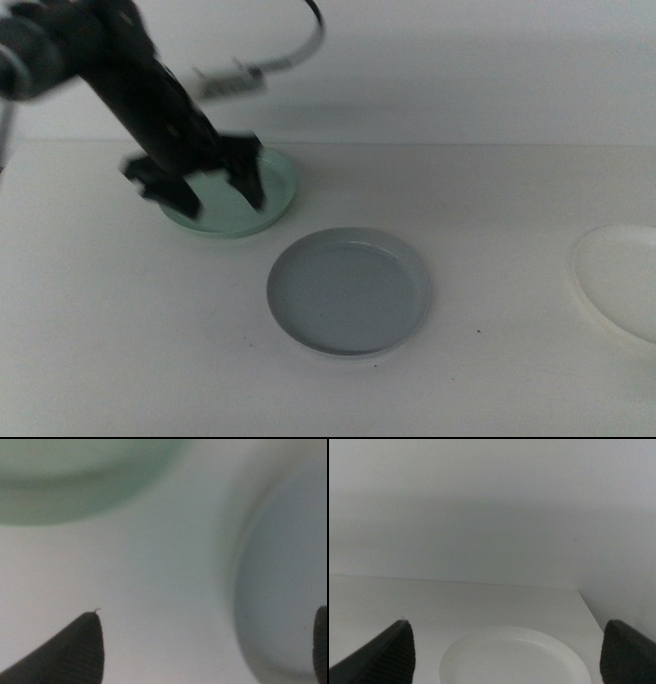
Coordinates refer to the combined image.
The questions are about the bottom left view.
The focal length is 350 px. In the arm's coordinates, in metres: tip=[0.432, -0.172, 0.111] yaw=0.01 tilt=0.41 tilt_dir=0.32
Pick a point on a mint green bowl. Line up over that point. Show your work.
Mint green bowl: at (59, 462)
Going straight down, the gripper lands at: (140, 565)
Offset right in the image ≈ -0.037 m
Offset up in the image ≈ 0.061 m
Image right, in the arm's axes = (cos(yaw), sin(yaw)) = (cos(0.01), sin(0.01)) = (1.000, 0.010)
Image up, in the arm's axes = (-sin(yaw), cos(yaw)) = (-0.010, 1.000)
Move = offset right × image right + offset up × image up = -0.037 × (1.000, 0.010) + 0.061 × (-0.010, 1.000) = (-0.038, 0.061) m
New position = tip + move = (0.432, -0.172) + (-0.038, 0.061) = (0.394, -0.111) m
Distance to move = √((-0.038)² + 0.061²) = 0.072 m
Lined up before moving (within 0.02 m)? 0.072 ≥ 0.02, so no
